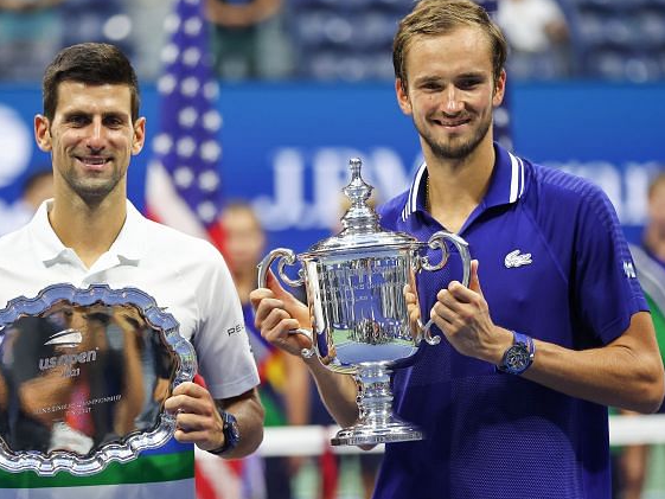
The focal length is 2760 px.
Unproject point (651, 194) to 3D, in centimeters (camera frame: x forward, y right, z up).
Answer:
(1526, 176, 30)

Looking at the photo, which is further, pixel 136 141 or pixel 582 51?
pixel 582 51

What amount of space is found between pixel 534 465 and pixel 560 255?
42 centimetres

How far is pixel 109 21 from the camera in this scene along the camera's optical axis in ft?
73.1

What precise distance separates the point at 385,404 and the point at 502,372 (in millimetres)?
258

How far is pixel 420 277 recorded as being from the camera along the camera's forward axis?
5.71 meters

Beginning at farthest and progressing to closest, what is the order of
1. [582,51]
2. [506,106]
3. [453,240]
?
[582,51] → [506,106] → [453,240]

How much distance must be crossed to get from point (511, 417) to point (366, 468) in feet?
28.8

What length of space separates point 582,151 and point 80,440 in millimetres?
14398

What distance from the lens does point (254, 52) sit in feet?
68.9

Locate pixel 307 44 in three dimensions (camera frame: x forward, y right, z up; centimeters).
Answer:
(2377, -21, 176)

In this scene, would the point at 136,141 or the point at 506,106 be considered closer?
the point at 136,141

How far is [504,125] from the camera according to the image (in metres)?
12.6

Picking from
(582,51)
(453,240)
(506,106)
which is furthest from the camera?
(582,51)

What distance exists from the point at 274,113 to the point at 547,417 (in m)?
14.1

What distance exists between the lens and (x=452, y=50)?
5345 millimetres

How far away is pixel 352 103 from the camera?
19359mm

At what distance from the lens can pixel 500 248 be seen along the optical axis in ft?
17.9

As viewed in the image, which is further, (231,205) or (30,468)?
(231,205)

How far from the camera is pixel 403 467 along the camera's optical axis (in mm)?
5543

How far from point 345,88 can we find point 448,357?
45.9 ft

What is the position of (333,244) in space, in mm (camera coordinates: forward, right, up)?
(5556, 2, 10)

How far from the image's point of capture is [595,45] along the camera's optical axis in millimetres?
24221
